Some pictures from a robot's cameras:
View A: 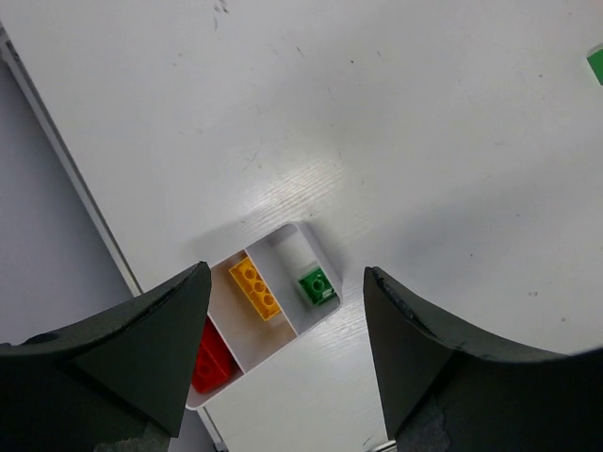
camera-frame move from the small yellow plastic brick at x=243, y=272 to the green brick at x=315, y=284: 7.3 cm right, 1.5 cm down and 1.8 cm forward
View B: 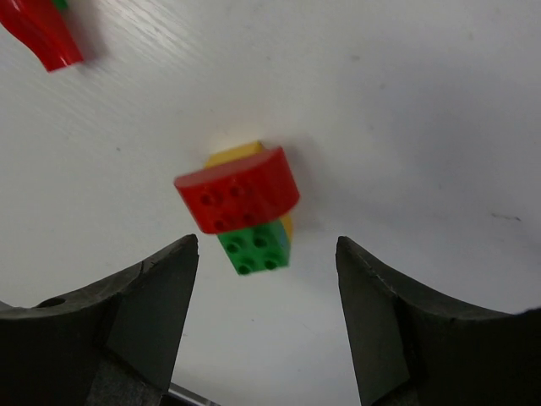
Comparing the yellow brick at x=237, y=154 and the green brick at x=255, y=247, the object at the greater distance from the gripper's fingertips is the yellow brick.
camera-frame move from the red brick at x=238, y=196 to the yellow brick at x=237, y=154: 0.4 cm left, 2.4 cm up and 2.2 cm forward
